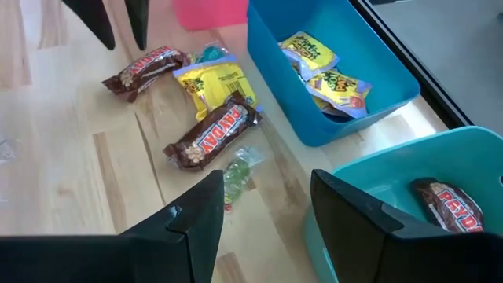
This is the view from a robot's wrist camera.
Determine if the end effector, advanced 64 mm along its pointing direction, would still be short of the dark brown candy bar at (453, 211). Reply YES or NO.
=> YES
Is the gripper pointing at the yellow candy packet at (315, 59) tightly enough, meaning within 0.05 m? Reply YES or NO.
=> NO
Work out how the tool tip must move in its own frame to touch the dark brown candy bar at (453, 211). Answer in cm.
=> It's 18.6 cm right, 9.6 cm down and 11.1 cm forward in the gripper's frame.
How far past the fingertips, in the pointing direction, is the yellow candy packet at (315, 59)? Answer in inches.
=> Close to 9.7 in.
